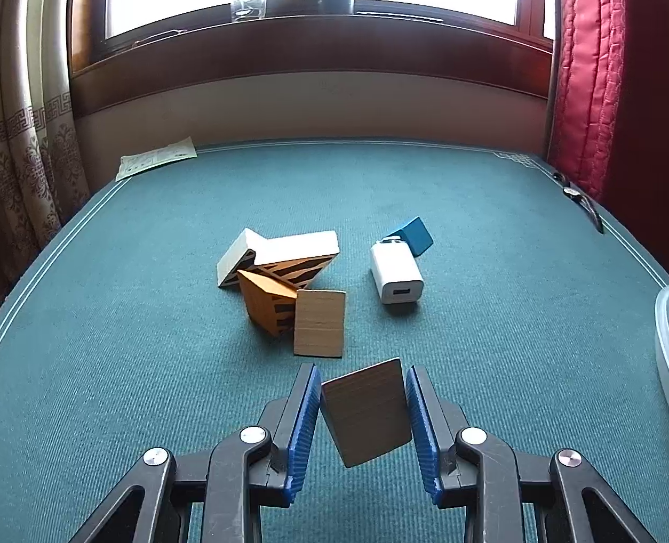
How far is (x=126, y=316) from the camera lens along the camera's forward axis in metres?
0.21

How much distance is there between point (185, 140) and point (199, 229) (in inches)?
13.40

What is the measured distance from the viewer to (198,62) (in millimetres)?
488

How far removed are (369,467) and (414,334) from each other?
0.09m

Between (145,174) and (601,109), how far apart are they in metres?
0.73

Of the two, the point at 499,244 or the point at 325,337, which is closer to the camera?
the point at 325,337

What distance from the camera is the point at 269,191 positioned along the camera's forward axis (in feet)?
1.21

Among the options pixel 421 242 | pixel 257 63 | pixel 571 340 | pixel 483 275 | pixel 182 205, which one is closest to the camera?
pixel 571 340

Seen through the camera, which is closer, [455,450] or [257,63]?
[455,450]

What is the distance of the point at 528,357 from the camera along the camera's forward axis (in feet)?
0.60

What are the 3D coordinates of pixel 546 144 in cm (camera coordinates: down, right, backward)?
(-25.3, 40.0, -50.3)

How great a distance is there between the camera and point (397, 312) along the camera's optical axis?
0.22 meters

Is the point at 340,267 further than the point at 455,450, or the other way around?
the point at 340,267

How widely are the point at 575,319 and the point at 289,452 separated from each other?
9.45 inches

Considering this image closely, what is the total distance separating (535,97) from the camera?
1.707 ft

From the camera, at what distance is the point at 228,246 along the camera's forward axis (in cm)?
28.2

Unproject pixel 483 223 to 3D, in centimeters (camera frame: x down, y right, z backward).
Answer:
(-5.2, 15.4, -31.5)

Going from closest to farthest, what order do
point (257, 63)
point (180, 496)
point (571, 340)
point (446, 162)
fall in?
point (180, 496)
point (571, 340)
point (446, 162)
point (257, 63)

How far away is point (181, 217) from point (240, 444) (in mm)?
312

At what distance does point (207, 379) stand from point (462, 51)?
2.133 feet

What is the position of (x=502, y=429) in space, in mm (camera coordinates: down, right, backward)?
(85, 90, -145)

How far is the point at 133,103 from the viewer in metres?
0.52

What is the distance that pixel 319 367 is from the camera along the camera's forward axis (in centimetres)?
18.5
